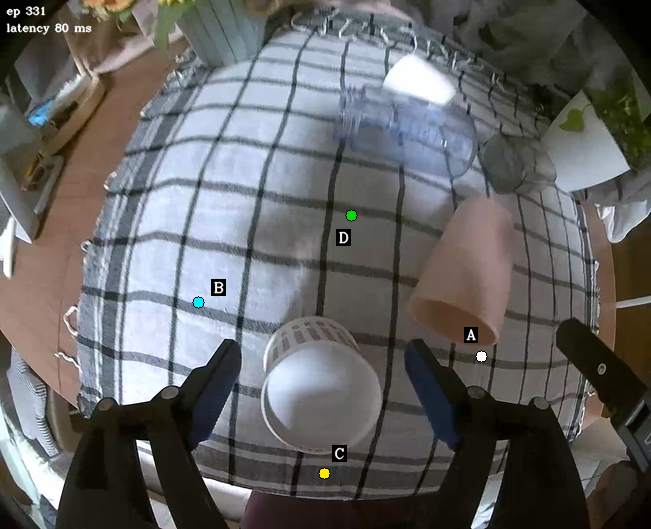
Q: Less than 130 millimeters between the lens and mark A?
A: no
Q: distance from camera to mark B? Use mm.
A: 184 millimeters
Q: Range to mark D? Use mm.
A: 207 millimeters
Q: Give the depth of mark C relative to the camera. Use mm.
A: 168 millimeters
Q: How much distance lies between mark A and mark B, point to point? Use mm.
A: 258 millimeters
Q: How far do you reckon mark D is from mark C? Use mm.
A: 228 millimeters
